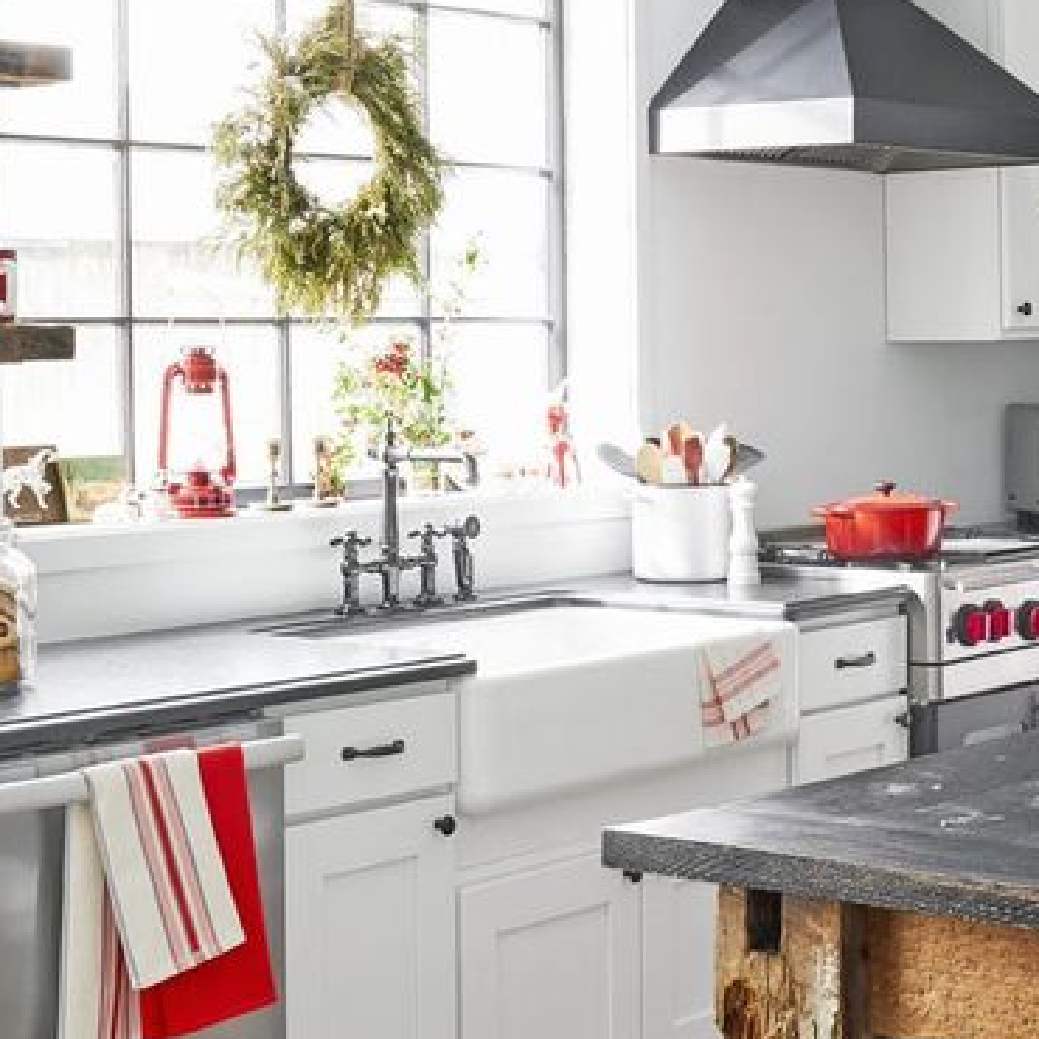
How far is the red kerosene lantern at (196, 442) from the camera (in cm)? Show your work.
Opposite edges: (196, 346), (196, 518)
Actual size ~ 30.6 cm
Size in the image = 518 - 346 = 172 px
Focal length ~ 2590 px
Distance = focal length * actual size / size in the image = 2590 * 30.6 / 172 = 460.8 cm
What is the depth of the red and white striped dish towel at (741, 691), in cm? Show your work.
Opposite edges: (746, 638), (746, 741)
Actual size ~ 18.0 cm
Size in the image = 741 - 638 = 103 px
Distance = focal length * actual size / size in the image = 2590 * 18.0 / 103 = 452.6 cm
